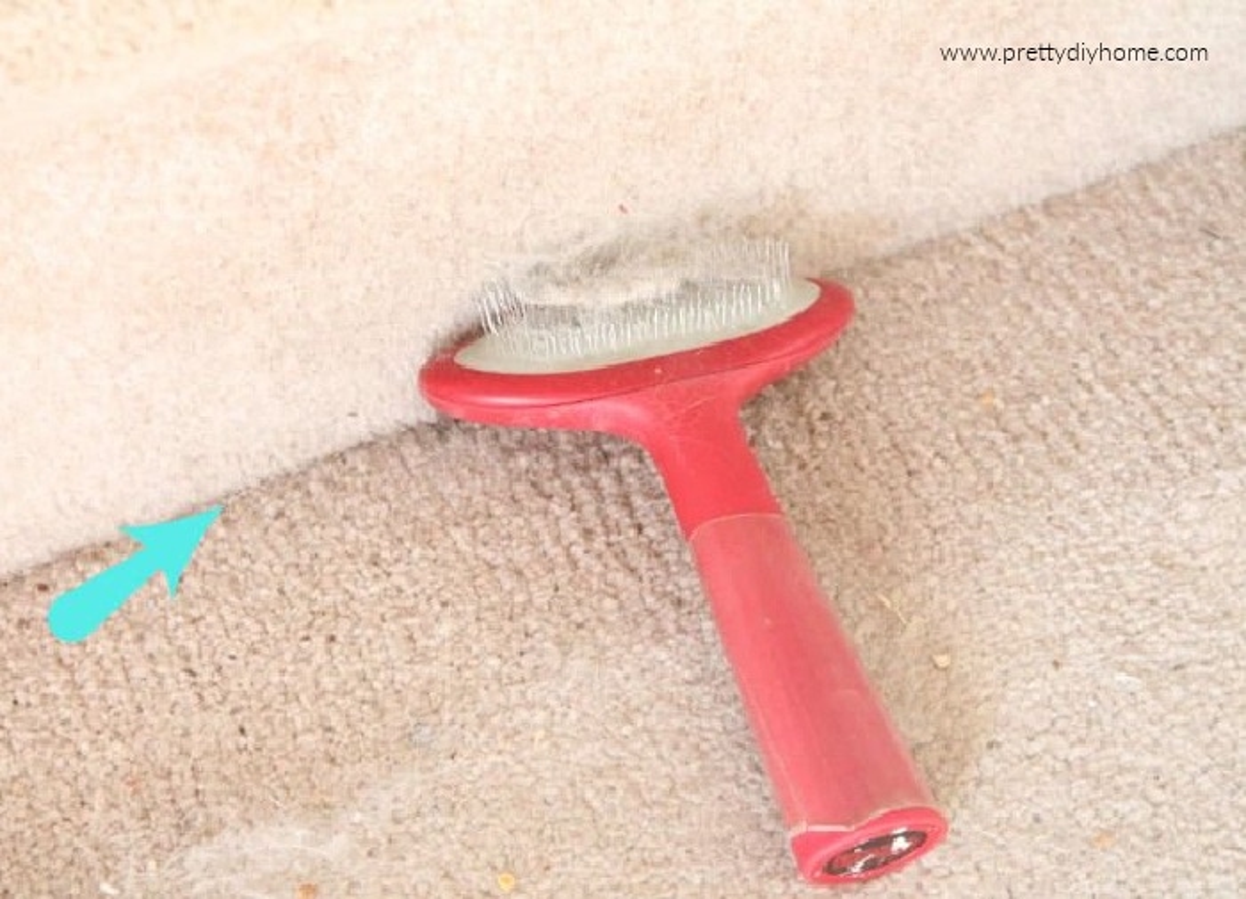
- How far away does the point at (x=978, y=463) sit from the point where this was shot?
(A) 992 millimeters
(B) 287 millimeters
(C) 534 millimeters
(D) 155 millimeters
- C
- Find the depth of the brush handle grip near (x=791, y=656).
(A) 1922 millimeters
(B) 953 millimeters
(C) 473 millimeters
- C
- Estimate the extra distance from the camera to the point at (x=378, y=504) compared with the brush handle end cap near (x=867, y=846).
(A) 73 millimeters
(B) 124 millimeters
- A
